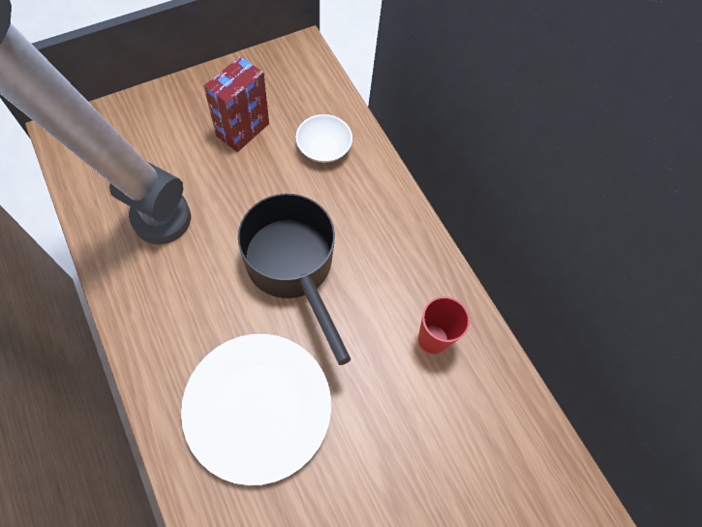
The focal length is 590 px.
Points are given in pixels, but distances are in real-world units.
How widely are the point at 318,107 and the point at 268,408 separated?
0.645 m

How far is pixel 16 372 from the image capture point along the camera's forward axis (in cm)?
105.2

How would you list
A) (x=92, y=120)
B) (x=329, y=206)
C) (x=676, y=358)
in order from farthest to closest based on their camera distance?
(x=329, y=206) > (x=676, y=358) > (x=92, y=120)

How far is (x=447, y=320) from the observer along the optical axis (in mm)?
1030

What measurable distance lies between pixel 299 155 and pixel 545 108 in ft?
1.588

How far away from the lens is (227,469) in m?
0.935

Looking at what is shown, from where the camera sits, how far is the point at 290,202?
42.58 inches

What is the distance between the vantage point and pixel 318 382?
999 mm

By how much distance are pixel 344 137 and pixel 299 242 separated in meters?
0.254

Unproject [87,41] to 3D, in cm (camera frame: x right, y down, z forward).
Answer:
(-50.4, -42.5, 110.6)

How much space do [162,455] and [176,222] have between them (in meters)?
0.413

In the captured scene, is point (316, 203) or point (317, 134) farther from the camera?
point (317, 134)

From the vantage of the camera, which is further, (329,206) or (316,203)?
(329,206)

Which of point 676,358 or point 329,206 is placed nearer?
point 676,358

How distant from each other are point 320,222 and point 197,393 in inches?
14.78

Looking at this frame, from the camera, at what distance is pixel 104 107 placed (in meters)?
1.227

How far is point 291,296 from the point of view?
3.513ft

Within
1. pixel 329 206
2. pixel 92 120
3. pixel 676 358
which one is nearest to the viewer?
pixel 92 120

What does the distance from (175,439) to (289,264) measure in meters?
0.361

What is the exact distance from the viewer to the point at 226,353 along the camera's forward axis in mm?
1011

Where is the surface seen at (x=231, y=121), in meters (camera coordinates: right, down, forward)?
(-0.227, -0.270, 1.108)

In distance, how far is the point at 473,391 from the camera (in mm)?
1027

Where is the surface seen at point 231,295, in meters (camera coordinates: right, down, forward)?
(-0.219, 0.059, 1.072)
